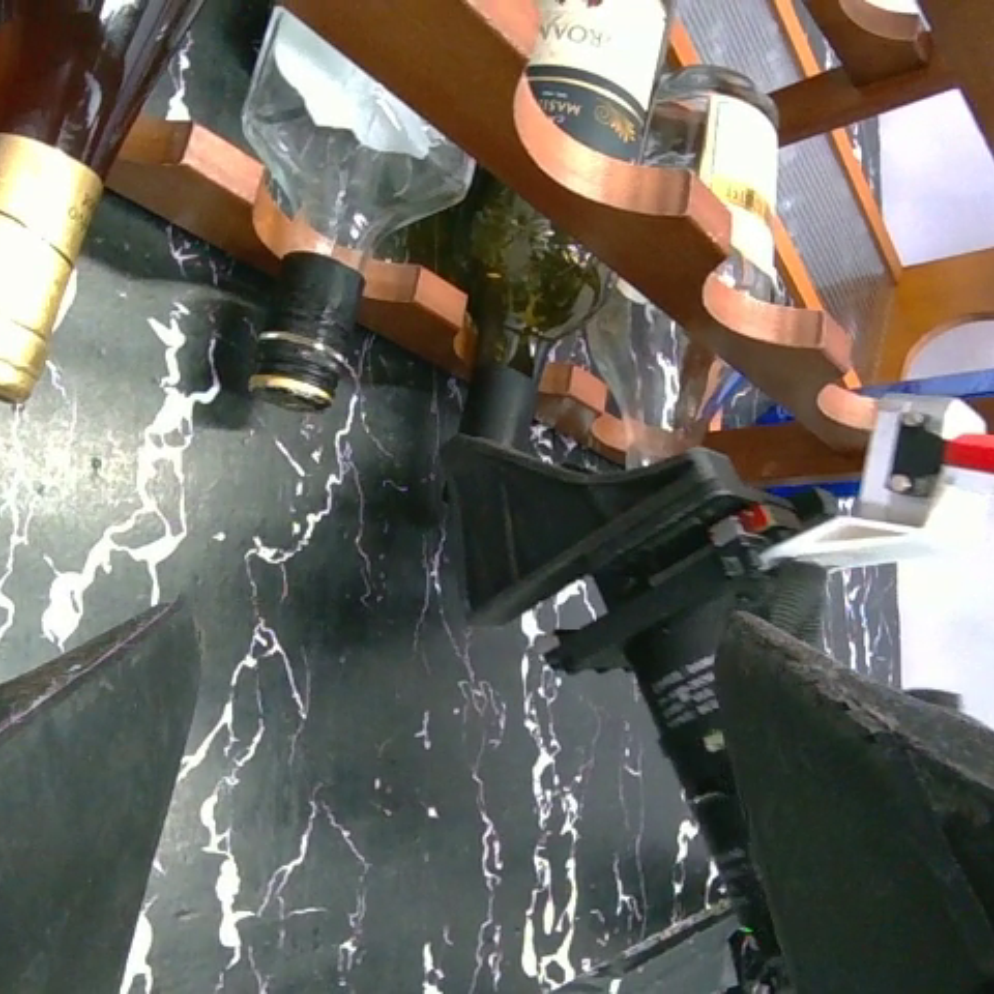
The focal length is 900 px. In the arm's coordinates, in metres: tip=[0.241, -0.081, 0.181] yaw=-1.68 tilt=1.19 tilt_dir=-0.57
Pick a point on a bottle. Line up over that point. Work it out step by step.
Bottle: at (81, 52)
Going straight down, the gripper lands at: (32, 604)
Gap right in the picture ≈ -0.018 m (measured in the arm's xy plane; from this camera angle, the point appears right of the landing spot)
Gap up in the picture ≈ 0.138 m
Picture right, in the arm's axes = (cos(yaw), sin(yaw)) = (cos(-1.68), sin(-1.68)) = (-0.109, -0.994)
Picture up, in the arm's axes = (-sin(yaw), cos(yaw)) = (0.994, -0.109)
Move = gap right × picture right + gap up × picture up = -0.018 × (-0.109, -0.994) + 0.138 × (0.994, -0.109) = (0.139, 0.003) m
Goal = tip + move = (0.241, -0.081) + (0.139, 0.003) = (0.380, -0.078) m
Length of the move = √(0.139² + 0.003²) = 0.139 m
Already lined up (within 0.02 m)? 0.139 ≥ 0.02, so no
